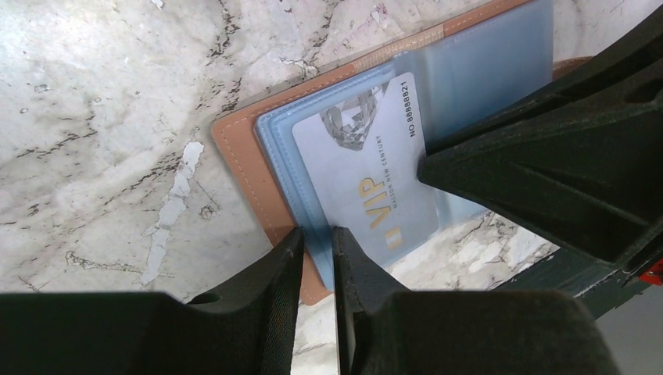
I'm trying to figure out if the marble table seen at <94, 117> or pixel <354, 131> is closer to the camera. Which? the marble table seen at <94, 117>
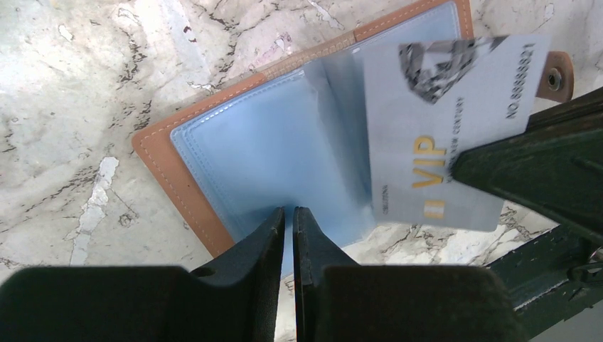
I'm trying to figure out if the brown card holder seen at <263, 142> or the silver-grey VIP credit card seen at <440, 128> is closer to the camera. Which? the silver-grey VIP credit card
